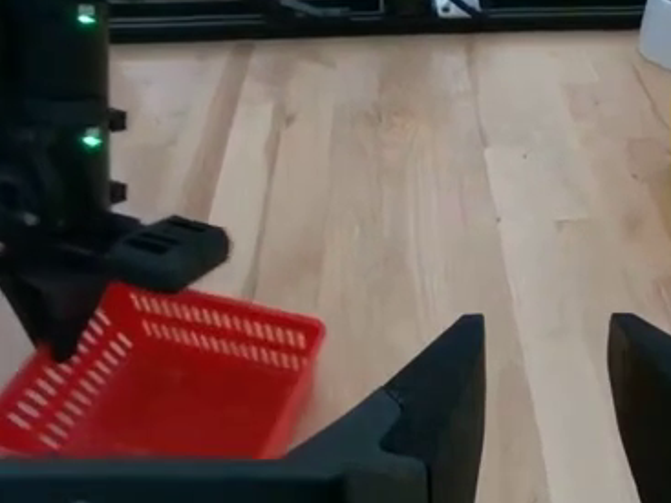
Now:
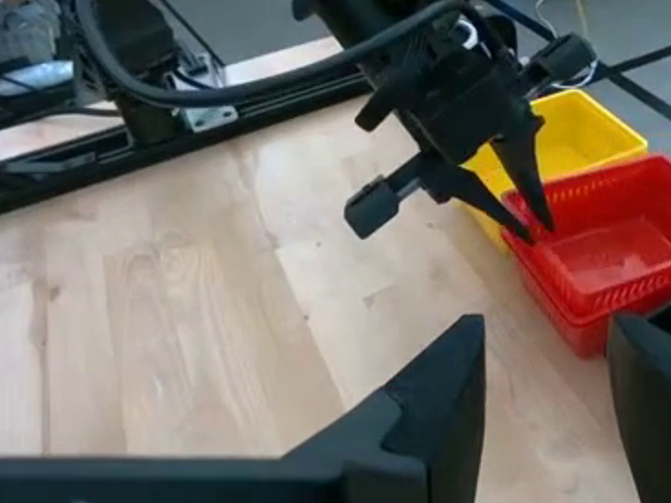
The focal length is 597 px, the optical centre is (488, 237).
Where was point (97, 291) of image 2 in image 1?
[325, 131]
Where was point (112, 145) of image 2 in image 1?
[365, 6]
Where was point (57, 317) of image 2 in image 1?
[288, 141]
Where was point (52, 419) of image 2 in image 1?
[268, 224]
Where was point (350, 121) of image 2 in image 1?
[583, 51]
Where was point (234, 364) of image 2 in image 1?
[425, 236]
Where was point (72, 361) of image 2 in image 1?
[293, 182]
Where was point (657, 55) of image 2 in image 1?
out of view
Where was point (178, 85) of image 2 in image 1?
out of view
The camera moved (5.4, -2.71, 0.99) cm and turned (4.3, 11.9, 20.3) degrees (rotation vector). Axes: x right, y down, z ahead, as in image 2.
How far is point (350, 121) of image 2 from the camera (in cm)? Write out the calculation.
In image 1: (583, 51)
Lens distortion: small
Without the rotation = (583, 51) rotated by (-4.3, -11.9, -20.3) degrees = (399, 99)
Disparity in x = 399 − 350 = 49 px
Pixels from centre = 399 − 488 = -89 px
Depth = (focal length × move right − pixels from centre × move ahead) / disparity = (597 × 5.4 − (-89) × 0.99) / 49 = (3223.8 − (-88.11)) / 49 = 3311.91 / 49 = 67.6 cm
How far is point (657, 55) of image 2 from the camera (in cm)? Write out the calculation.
In image 1: out of view, so can't triangulate
Depth by eye ≈ 241.8 cm
